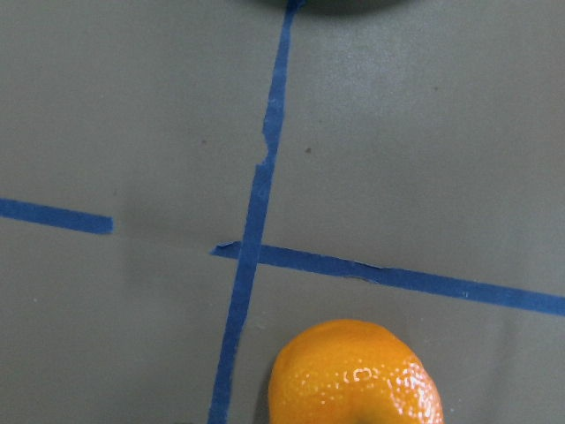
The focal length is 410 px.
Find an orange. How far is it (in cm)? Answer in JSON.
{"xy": [355, 374], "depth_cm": 16.1}
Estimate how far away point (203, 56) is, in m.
0.217
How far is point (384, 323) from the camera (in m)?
0.211
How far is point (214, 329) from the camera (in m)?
0.212
